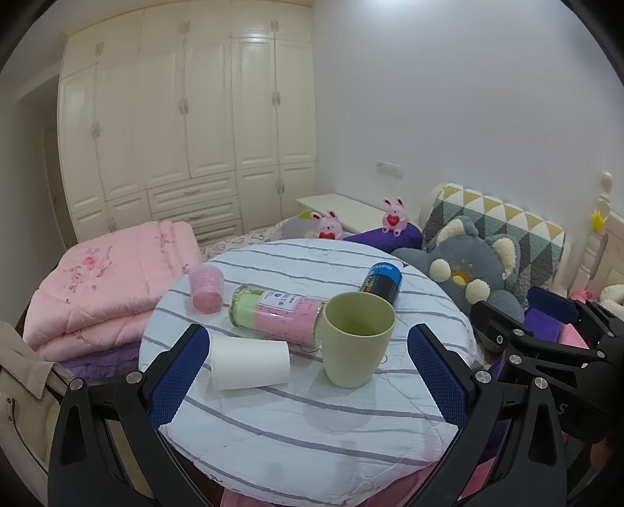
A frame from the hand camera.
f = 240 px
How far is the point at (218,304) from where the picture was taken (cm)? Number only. 38.3
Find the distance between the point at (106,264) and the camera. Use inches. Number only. 33.2
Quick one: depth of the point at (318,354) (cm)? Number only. 30.8
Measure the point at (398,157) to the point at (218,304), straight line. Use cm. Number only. 140.2
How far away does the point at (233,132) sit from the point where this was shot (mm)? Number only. 1755
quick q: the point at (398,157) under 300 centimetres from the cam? yes
